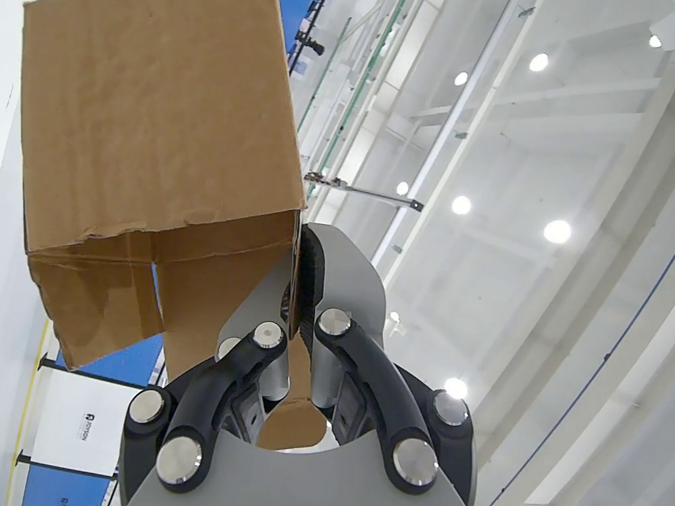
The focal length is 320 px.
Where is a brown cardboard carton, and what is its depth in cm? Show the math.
Pixel: (162, 153)
Opposite edges: (24, 190), (297, 155)
Span in pixels = sqrt((297 - 24)**2 + (190 - 155)**2) = 275 px
Actual span ~ 7.7 cm
Depth = focal length * actual span / span in pixels = 320 * 7.7 / 275 = 9.0 cm
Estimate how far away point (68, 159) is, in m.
0.09
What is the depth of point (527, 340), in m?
3.35
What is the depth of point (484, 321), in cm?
368.1
